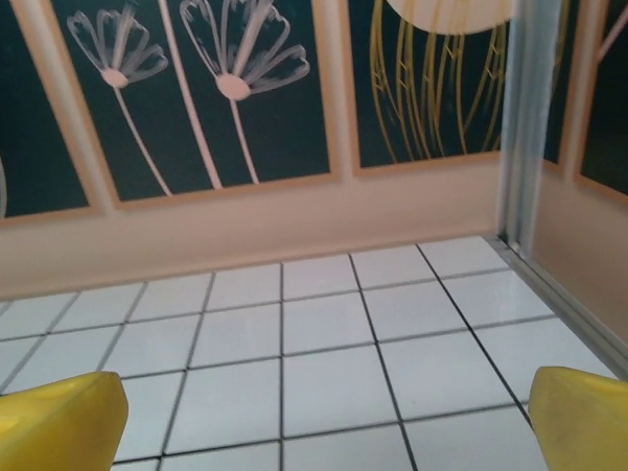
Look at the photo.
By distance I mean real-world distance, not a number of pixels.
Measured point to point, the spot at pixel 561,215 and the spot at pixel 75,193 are 66.7 centimetres apart.
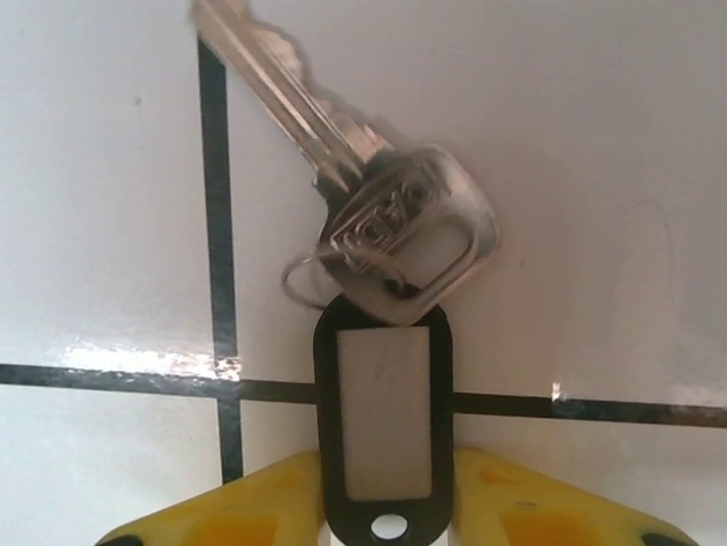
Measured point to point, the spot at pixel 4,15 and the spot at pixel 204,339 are 5.4 centimetres apart.
